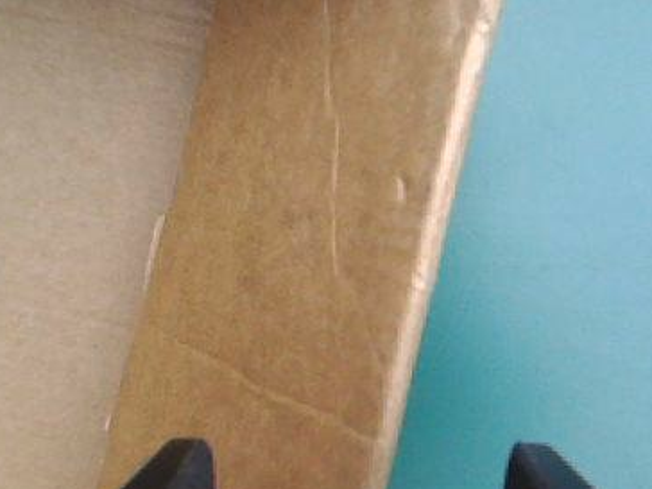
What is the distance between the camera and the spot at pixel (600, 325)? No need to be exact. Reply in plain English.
The spot at pixel (600, 325) appears at a camera distance of 24 cm.
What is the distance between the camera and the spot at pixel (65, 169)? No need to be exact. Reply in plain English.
The spot at pixel (65, 169) appears at a camera distance of 25 cm.
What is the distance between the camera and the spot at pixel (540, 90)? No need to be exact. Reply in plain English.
The spot at pixel (540, 90) appears at a camera distance of 25 cm.
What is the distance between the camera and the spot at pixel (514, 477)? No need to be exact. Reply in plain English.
The spot at pixel (514, 477) appears at a camera distance of 11 cm.
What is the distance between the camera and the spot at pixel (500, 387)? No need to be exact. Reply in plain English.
The spot at pixel (500, 387) appears at a camera distance of 24 cm.
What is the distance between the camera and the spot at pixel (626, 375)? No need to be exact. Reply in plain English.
The spot at pixel (626, 375) appears at a camera distance of 24 cm.
